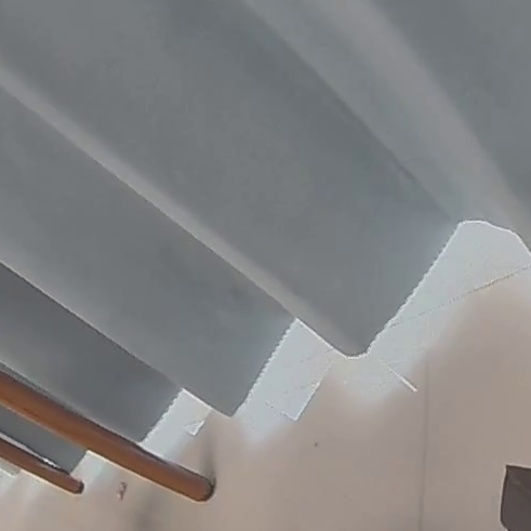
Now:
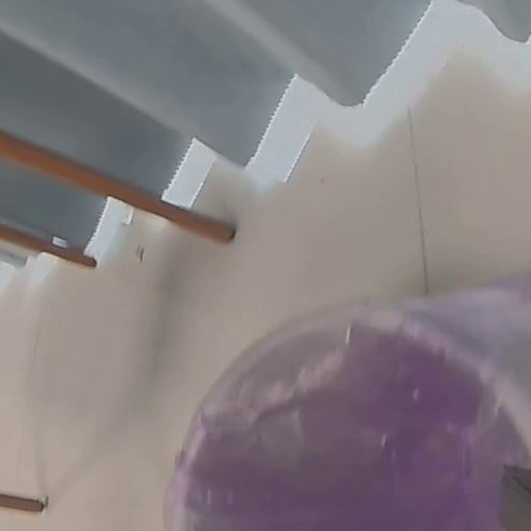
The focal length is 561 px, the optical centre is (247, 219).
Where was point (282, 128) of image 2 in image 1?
[279, 374]
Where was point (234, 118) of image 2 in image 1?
[222, 358]
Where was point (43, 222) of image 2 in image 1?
[27, 441]
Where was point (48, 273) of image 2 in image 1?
[37, 490]
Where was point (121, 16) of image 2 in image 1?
[86, 227]
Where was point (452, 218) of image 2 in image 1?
[466, 518]
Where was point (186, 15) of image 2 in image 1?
[166, 232]
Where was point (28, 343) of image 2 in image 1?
out of view
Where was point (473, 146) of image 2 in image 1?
[502, 417]
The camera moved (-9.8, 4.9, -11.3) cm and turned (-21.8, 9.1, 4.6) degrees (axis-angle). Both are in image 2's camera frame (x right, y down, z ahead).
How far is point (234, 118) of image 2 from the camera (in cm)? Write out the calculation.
Match in image 1: (222, 358)
Lens distortion: small
Corrected for the turn = (222, 358) rotated by (21.8, -9.1, -4.6) degrees = (134, 147)
Shift in x = 134 - 234 = -100 px
Pixels from centre = 134 - 247 = -113 px
Depth = (focal length * move right - pixels from centre * move ahead) / shift = (561 * (-9.8) - (-113) * (-11.3)) / (-100) = (-5497.8 - 1276.9) / (-100) = -6774.7 / (-100) = 67.7 cm
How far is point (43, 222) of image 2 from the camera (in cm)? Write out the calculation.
Match in image 1: (27, 441)
Lens distortion: too large to triangulate
Depth by eye: about 90.8 cm
